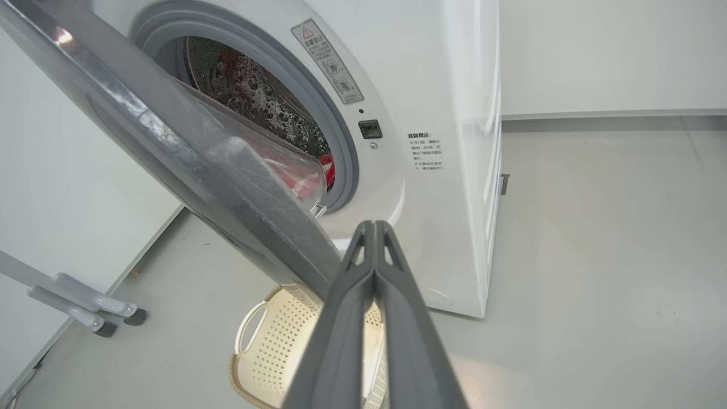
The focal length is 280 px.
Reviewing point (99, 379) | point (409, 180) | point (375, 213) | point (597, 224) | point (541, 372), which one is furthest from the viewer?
point (99, 379)

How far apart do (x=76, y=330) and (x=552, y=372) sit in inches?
53.52

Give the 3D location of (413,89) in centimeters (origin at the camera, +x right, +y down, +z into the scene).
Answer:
(4.1, -11.0, 22.2)

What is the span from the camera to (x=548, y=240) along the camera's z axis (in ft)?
1.94

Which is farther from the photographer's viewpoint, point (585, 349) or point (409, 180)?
point (585, 349)

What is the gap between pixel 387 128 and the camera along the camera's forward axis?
26.0cm

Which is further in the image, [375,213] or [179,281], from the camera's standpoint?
[179,281]

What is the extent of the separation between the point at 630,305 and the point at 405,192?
0.48m

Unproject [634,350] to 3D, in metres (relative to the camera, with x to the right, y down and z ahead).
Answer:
(0.436, 0.200, 0.421)

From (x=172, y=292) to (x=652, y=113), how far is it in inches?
56.20

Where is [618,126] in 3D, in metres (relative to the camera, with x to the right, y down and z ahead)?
(0.691, -0.267, 0.720)

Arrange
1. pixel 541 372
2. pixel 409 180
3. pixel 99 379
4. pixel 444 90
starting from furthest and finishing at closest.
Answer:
pixel 99 379 → pixel 541 372 → pixel 409 180 → pixel 444 90

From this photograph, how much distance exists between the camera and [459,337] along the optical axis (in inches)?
20.80

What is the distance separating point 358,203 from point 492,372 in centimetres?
38.0

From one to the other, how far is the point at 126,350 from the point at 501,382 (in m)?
0.97

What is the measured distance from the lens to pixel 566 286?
520 millimetres

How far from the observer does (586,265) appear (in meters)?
0.53

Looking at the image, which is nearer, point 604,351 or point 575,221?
point 604,351

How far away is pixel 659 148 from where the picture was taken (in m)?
0.64

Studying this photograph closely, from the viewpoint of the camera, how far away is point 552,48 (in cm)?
62.3

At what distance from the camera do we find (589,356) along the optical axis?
0.44 metres

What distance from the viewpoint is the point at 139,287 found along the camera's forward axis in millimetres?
948

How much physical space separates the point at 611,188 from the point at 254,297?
931 mm
